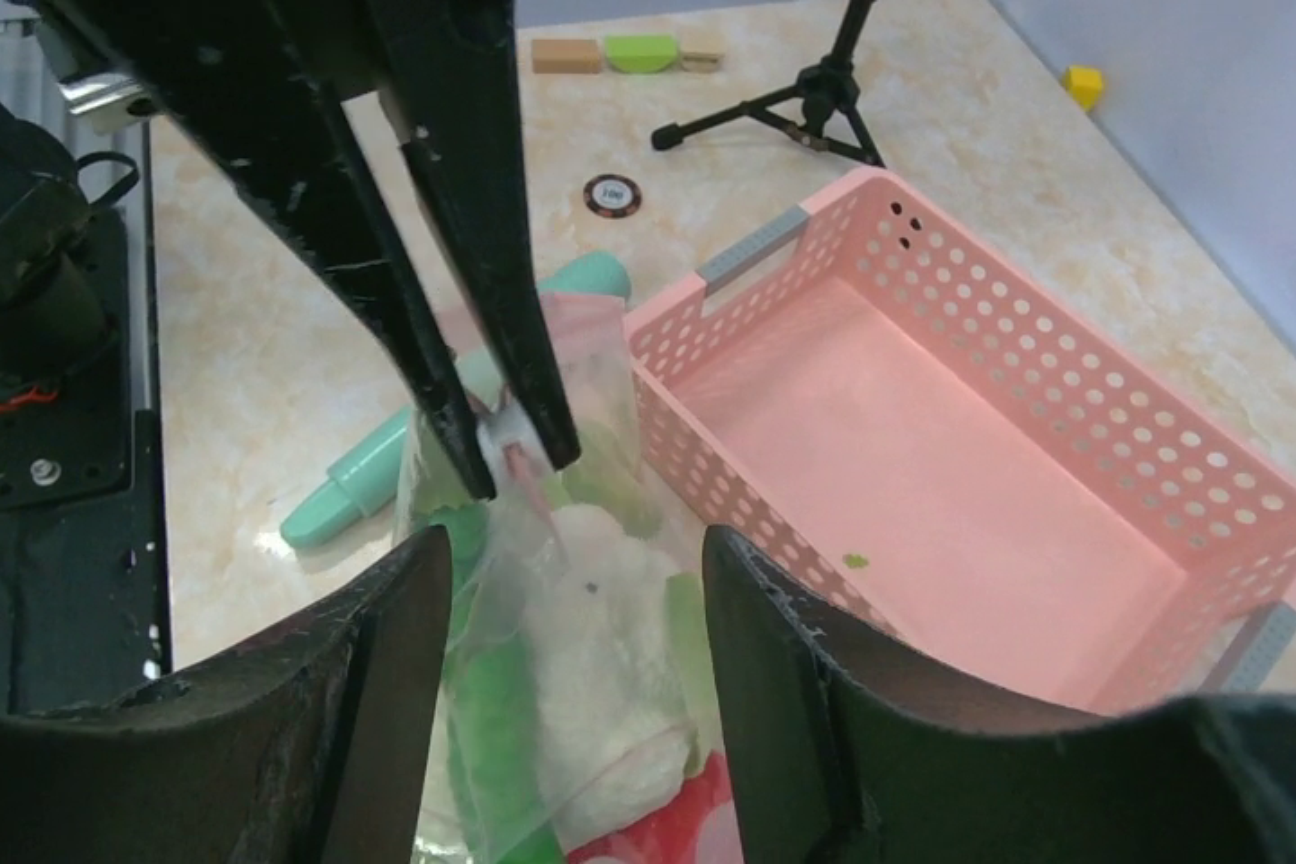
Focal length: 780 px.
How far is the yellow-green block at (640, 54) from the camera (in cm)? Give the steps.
Physical size ≈ 5.5 cm
Edges: (605, 54), (677, 54)
Size in the image = 677 − 605 = 72 px
Distance = focal length × physical size / size in the image = 780 × 5.5 / 72 = 59.6 cm
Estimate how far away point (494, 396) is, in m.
0.13
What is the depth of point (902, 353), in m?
0.48
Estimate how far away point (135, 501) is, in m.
0.40
